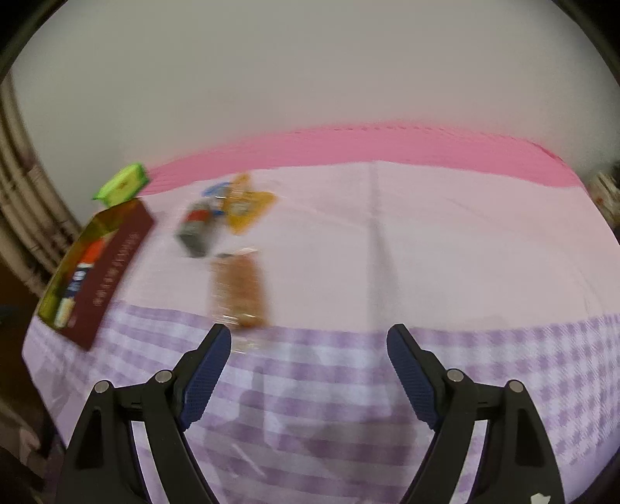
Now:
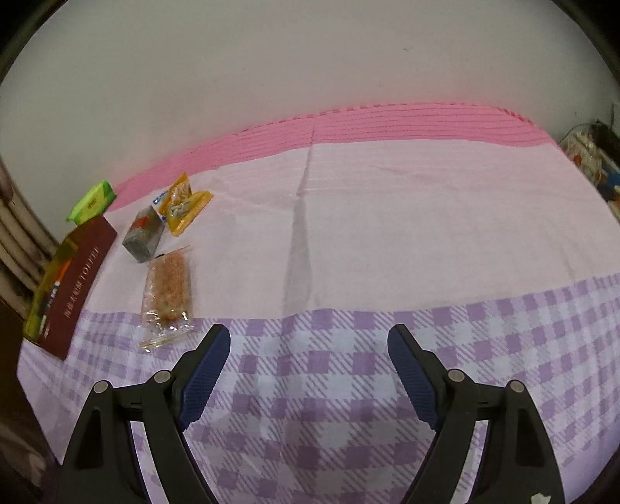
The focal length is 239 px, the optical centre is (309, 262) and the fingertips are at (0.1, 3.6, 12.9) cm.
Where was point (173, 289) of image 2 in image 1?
[248, 294]
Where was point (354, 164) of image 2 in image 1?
[417, 188]
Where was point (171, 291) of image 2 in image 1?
[245, 296]
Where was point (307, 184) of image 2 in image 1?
[374, 202]
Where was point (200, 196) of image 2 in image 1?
[265, 197]
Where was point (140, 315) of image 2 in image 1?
[206, 317]
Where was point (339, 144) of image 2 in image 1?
[399, 164]
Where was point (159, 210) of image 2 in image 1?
[221, 205]
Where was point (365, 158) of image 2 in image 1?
[426, 184]
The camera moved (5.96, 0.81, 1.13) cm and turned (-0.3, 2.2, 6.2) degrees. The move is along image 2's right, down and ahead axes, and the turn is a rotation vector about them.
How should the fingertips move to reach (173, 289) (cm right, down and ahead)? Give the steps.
Same point in image 1: (248, 294)
Lens distortion: too large to triangulate
Estimated depth ~ 17.1 cm
Right of the camera ~ -11.0 cm
Down from the camera ~ 2.2 cm
Offset = (right, down, depth) - fingertips = (-11.0, 2.2, 17.1) - (0.1, 3.6, 12.9) = (-11.1, -1.4, 4.2) cm
Between the fingers? no
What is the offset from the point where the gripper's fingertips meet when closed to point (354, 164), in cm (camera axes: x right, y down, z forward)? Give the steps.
Same point in image 1: (417, 188)
Lens distortion: too large to triangulate
Estimated depth ~ 24.8 cm
Right of the camera ~ 5.1 cm
Down from the camera ~ -11.0 cm
Offset = (right, down, depth) - fingertips = (5.1, -11.0, 24.8) - (0.1, 3.6, 12.9) = (5.0, -14.6, 11.9) cm
Between the fingers? no
